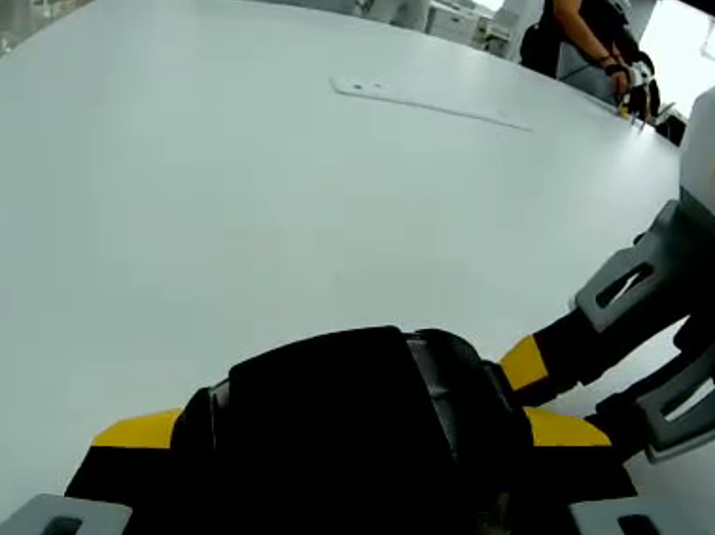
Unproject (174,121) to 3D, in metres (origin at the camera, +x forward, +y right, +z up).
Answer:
(0.291, -0.152, 0.118)

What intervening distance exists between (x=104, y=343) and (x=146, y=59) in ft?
1.28

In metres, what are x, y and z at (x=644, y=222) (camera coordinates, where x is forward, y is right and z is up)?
(0.432, 0.382, 0.053)

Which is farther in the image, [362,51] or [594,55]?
[594,55]

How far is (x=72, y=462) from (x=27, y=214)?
0.15 metres

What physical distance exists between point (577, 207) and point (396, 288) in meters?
0.28

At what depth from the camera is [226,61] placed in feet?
1.40

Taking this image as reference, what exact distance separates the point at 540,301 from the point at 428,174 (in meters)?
0.15

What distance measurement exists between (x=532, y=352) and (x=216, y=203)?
0.634 feet

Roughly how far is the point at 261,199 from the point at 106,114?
176 millimetres

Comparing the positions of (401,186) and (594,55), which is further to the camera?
(594,55)

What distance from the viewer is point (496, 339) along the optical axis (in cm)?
21.5

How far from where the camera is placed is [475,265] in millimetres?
259

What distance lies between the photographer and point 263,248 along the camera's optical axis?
21.7cm

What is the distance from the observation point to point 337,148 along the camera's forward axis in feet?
1.07

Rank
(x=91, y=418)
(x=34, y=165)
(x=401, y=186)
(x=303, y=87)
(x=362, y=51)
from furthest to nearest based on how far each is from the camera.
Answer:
1. (x=362, y=51)
2. (x=303, y=87)
3. (x=401, y=186)
4. (x=34, y=165)
5. (x=91, y=418)

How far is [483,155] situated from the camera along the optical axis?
0.41 meters

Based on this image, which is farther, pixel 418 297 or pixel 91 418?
pixel 418 297

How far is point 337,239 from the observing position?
0.790 ft

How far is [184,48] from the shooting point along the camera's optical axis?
436mm

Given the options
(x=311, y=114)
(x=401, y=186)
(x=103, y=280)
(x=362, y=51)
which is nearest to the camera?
(x=103, y=280)

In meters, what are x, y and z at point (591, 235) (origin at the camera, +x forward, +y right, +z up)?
(0.346, 0.230, 0.028)

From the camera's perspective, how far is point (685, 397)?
99 mm
